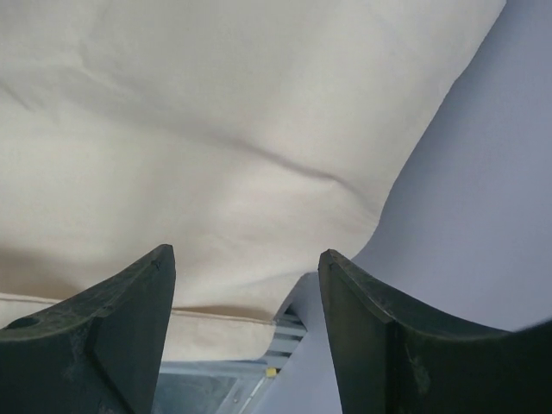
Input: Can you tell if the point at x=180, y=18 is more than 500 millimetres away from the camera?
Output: No
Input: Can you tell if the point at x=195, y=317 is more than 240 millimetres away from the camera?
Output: Yes
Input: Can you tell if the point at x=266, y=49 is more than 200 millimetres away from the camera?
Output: Yes
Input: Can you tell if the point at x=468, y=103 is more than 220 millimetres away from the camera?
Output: Yes
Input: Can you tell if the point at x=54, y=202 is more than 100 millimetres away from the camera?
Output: Yes
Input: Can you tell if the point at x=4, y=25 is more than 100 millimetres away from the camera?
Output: Yes
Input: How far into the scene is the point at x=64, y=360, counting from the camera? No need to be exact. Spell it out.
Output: Fifty-nine millimetres
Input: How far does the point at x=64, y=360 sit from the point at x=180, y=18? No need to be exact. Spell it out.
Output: Two hundred fifty-six millimetres
